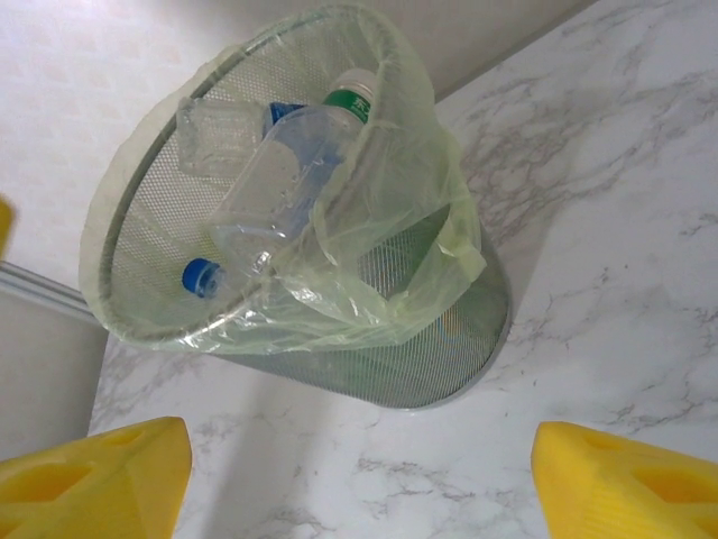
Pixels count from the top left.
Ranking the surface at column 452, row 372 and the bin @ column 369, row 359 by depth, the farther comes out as the surface at column 452, row 372.
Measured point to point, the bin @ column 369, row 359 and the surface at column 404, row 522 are 7.6 inches apart.
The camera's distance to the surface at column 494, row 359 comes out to 16.4 inches.
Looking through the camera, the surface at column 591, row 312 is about 15.4 inches away.
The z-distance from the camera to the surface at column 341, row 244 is 7.9 inches.
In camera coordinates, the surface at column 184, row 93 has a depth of 15.0 inches.
